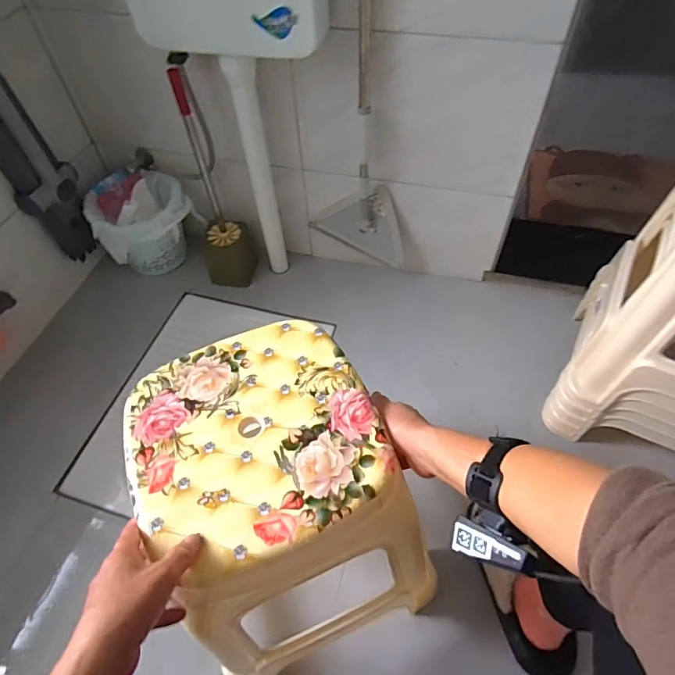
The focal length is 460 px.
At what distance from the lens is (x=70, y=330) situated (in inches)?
48.20

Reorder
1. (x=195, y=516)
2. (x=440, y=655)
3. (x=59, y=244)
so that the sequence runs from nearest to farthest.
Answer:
1. (x=195, y=516)
2. (x=440, y=655)
3. (x=59, y=244)

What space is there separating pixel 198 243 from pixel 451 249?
718 millimetres

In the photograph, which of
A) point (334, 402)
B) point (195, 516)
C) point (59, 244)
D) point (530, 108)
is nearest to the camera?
point (195, 516)

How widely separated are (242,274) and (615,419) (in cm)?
96.9

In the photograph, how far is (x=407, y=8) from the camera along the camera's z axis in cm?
79.5

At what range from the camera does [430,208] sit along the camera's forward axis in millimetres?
1099

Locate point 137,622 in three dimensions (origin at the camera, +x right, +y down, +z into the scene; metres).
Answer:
(-0.150, 0.213, 0.341)

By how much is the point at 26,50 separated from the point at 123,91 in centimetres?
21.7

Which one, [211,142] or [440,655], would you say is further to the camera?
[211,142]

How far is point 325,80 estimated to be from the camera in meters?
0.915

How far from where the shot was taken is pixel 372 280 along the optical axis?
1.213 m

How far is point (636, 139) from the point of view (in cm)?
161.9

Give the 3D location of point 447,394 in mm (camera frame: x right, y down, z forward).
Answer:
(256, 132, 1063)

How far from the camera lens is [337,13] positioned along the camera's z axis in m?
0.806

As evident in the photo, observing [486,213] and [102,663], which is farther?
[486,213]

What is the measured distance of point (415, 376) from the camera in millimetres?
1078

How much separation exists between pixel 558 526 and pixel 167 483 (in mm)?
372

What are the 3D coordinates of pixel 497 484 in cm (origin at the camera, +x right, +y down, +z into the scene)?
(13.3, 12.2, 37.9)

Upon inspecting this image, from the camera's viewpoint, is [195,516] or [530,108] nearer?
[195,516]

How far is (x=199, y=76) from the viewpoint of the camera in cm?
96.6

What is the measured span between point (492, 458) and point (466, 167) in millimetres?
796

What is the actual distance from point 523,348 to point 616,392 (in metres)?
0.310
